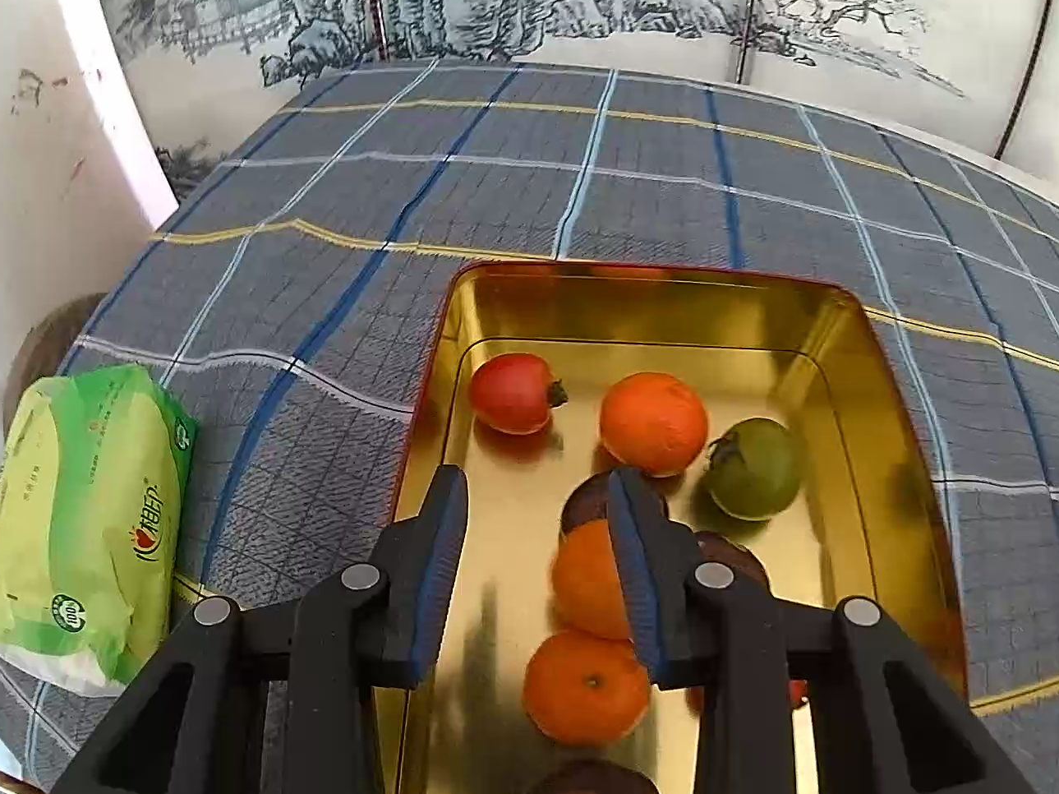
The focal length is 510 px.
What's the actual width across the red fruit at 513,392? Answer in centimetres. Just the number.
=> 3.3
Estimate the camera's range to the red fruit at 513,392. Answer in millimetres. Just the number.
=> 188
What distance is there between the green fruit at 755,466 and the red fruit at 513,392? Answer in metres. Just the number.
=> 0.093
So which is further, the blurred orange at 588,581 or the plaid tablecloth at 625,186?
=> plaid tablecloth
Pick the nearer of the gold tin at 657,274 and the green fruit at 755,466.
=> green fruit
